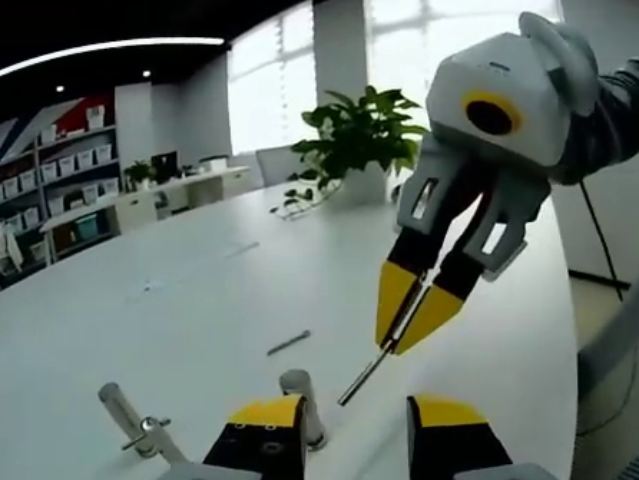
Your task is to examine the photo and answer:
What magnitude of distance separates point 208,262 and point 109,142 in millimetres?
5186

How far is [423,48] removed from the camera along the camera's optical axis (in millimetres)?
2214

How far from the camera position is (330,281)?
0.43 metres

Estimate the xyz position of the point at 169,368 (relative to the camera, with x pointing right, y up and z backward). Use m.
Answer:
(-0.161, -0.130, -0.270)

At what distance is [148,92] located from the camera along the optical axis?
14.937 ft

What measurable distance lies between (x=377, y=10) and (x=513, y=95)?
3204 mm

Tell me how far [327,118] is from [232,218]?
41.4 centimetres

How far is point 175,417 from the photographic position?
207 millimetres

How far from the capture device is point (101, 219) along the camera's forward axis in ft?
12.05

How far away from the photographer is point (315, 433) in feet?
0.58

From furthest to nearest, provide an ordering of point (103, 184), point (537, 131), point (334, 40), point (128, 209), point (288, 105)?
point (103, 184) → point (288, 105) → point (334, 40) → point (128, 209) → point (537, 131)

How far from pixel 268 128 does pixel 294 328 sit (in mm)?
3934

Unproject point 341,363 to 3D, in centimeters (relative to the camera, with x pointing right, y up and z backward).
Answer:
(1.9, -11.4, -26.5)

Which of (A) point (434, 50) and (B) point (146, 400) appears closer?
(B) point (146, 400)

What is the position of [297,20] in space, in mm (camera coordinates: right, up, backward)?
(-351, 2742, -3065)

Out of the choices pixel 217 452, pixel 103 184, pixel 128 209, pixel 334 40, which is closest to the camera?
pixel 217 452

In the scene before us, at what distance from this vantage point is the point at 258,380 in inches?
9.89

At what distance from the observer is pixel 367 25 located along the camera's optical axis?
7.932ft

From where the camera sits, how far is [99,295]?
0.45 metres

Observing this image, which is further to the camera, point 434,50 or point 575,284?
point 434,50

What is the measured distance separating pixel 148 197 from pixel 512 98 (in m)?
3.05

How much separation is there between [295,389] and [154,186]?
138.65 inches

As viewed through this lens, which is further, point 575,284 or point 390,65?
point 390,65
